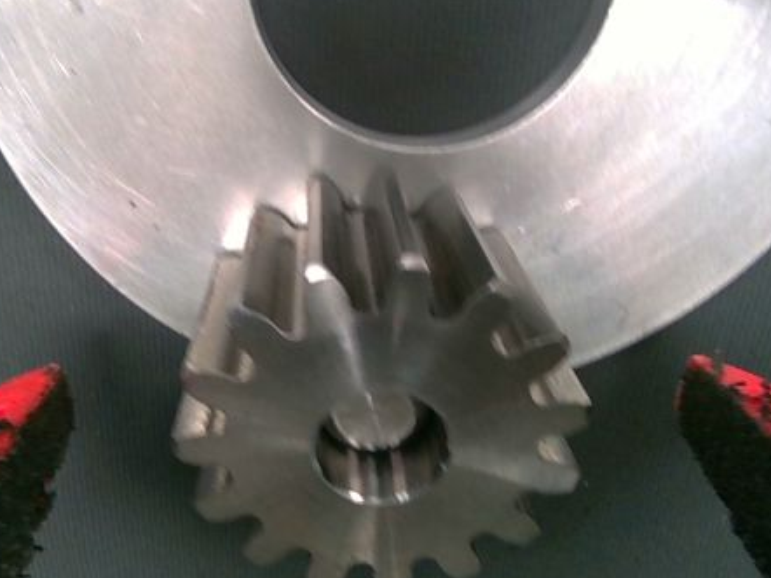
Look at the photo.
Can you measure the larger gear near (x=384, y=393) to the round silver plate near (x=140, y=109)?
[A] 0.112 m
[B] 0.054 m
[C] 0.026 m
B
How wide does the hand have to open to take the larger gear near (x=384, y=393)?
[A] 0.049 m
[B] 0.077 m
A
How far is the larger gear near (x=384, y=393) from me, looking through this camera?
[A] 0.079 m
[B] 0.017 m
[C] 0.008 m
[D] 0.037 m
A
